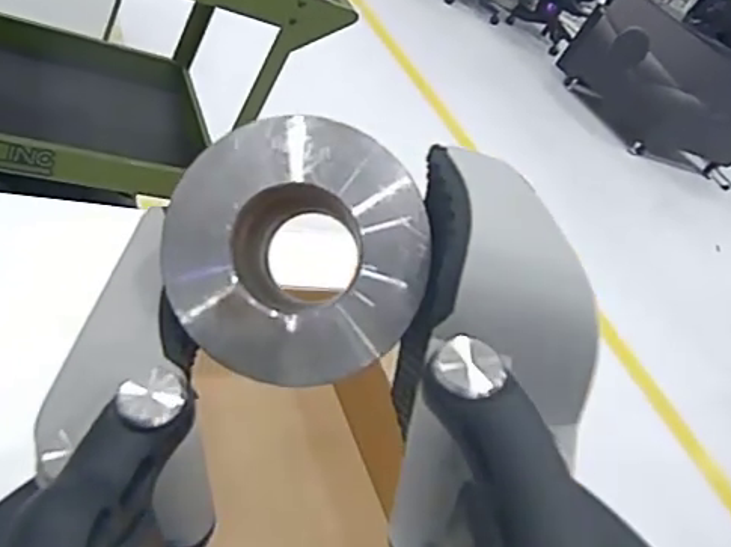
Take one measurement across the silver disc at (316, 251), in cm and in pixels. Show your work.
True size ≈ 3.9 cm
Opposite edges: (162, 251), (430, 251)
Size in the image = 430 - 162 = 268 px
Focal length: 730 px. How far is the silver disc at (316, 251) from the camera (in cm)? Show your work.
Depth = focal length · true size / size in the image = 730 · 3.9 / 268 = 10.6 cm
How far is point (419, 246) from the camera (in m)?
0.107
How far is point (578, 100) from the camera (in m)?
4.067
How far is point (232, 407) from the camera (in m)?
0.603
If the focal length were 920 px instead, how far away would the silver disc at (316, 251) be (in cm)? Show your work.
Depth = focal length · true size / size in the image = 920 · 3.9 / 268 = 13.4 cm
